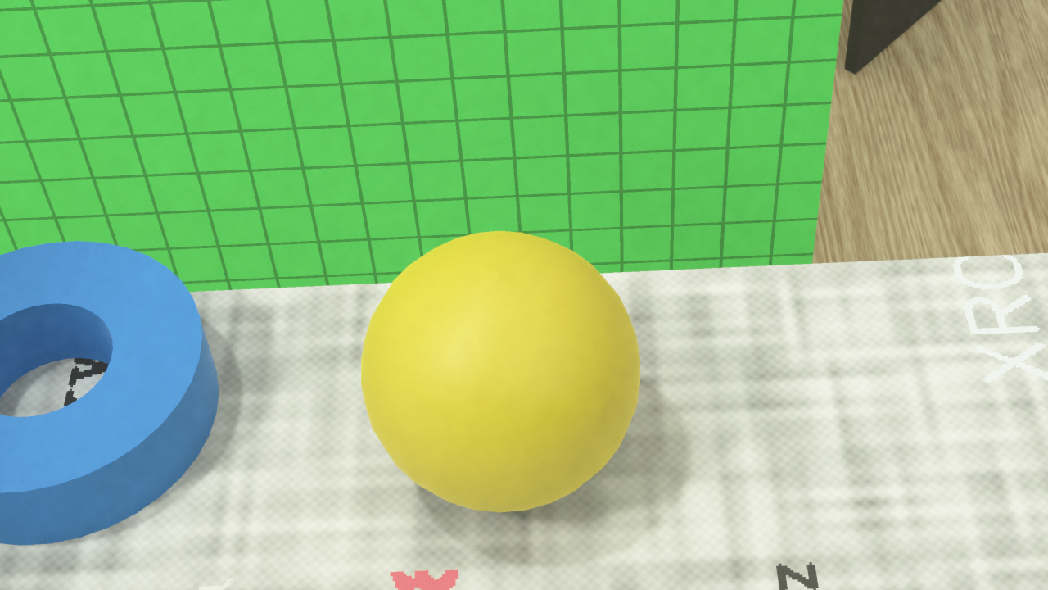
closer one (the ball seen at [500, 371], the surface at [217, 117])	The ball seen at [500, 371].
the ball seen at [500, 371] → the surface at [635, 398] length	0.04m.
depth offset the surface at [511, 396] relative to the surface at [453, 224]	-0.57m.
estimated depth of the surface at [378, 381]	0.31m.
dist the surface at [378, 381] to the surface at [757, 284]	0.11m.
